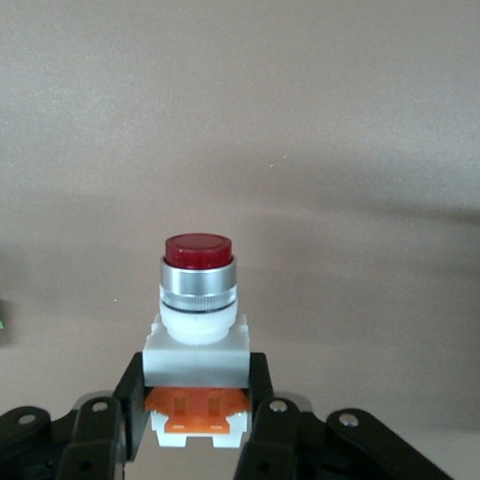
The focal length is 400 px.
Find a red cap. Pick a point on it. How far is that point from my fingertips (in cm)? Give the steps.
Where the fingertips would meet: pixel (198, 389), depth ~ 16.4 cm
Red cap: pixel (190, 251), depth ~ 13.1 cm
Forward = object depth - fingertip depth = 13.1 - 16.4 = -3.3 cm
Right of the fingertips ~ -0.1 cm
Down from the fingertips ~ -5.8 cm
Distance = sqrt(forward**2 + right**2 + down**2) = sqrt((-3.3)**2 + (-0.1)**2 + (-5.8)**2) = 6.7 cm
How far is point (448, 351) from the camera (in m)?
0.285
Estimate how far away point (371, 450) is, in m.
0.096
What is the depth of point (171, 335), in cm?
14.1
